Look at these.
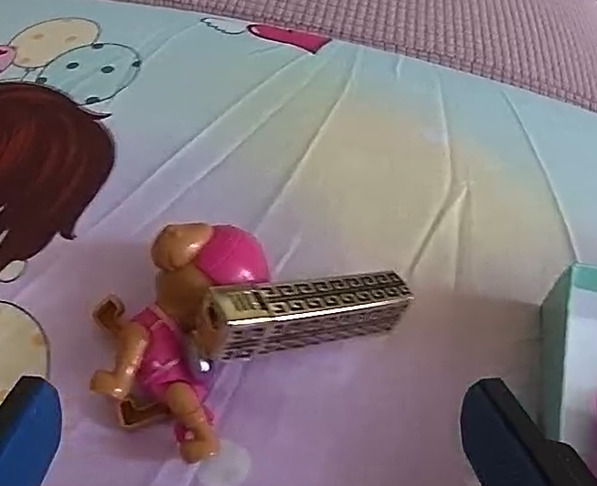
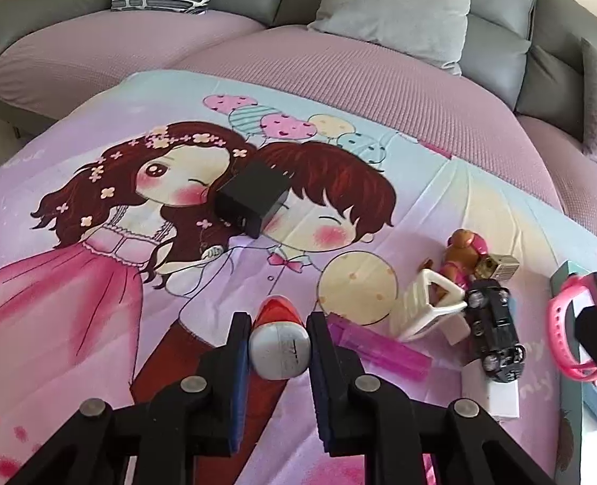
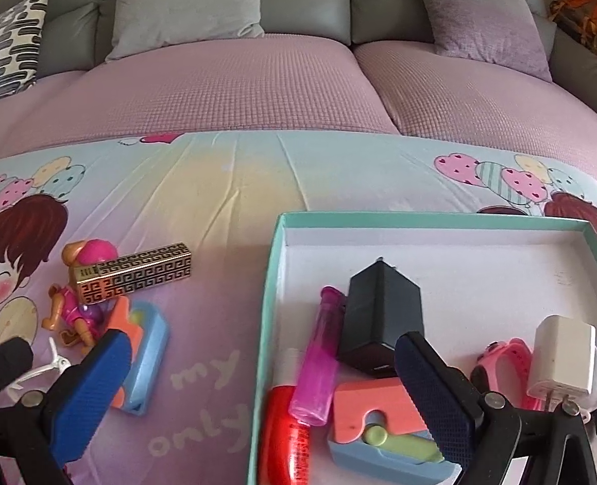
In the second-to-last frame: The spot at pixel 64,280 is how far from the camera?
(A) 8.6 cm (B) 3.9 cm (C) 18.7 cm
C

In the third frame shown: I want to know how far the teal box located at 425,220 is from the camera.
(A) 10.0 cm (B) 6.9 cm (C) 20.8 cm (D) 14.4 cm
C

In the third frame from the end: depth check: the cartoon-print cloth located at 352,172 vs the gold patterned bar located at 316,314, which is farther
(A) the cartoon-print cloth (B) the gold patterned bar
A

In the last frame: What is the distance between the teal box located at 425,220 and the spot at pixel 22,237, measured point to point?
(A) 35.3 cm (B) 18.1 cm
A

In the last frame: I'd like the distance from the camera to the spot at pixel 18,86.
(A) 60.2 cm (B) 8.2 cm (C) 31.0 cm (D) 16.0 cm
A

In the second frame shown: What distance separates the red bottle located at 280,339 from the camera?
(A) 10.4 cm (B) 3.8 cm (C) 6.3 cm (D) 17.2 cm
A

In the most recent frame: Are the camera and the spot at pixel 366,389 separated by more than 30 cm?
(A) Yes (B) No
B

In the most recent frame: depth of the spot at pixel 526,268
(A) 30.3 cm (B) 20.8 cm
B

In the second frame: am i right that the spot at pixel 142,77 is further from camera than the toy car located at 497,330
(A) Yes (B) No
A

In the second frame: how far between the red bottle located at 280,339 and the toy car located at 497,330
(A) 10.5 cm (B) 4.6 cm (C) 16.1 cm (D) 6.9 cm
C

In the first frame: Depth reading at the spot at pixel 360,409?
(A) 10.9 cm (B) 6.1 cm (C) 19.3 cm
C

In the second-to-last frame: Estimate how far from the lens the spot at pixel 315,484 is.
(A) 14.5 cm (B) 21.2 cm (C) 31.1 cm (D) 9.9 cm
A

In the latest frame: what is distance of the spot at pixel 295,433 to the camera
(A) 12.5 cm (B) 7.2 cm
A

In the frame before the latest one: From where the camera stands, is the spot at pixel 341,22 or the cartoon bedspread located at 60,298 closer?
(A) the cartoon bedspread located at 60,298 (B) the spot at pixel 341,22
A

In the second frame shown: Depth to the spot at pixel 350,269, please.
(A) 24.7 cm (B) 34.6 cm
A

